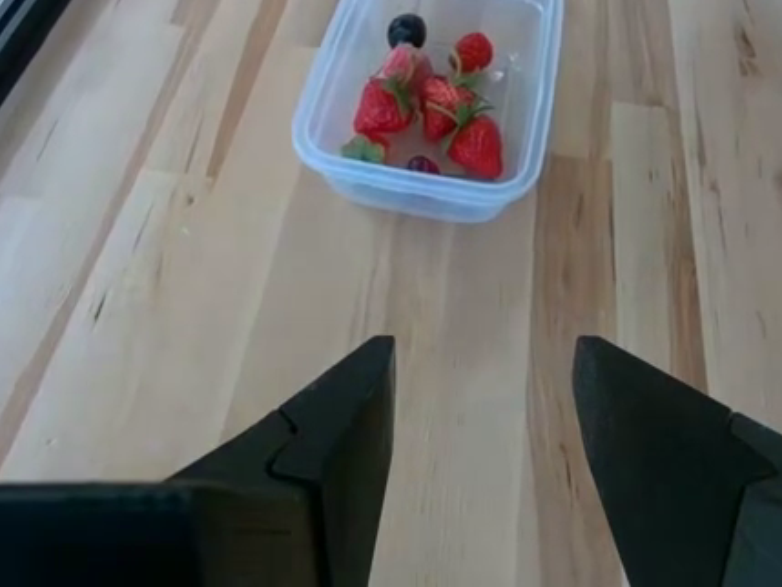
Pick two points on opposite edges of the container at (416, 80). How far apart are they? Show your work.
Real span ≈ 12.1 cm
Edges: (314, 63), (551, 103)
Apparent span = √((551 - 314)² + (103 - 63)²) = 240 px
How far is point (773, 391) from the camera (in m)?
0.28
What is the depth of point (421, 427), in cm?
26.5
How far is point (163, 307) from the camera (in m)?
0.28
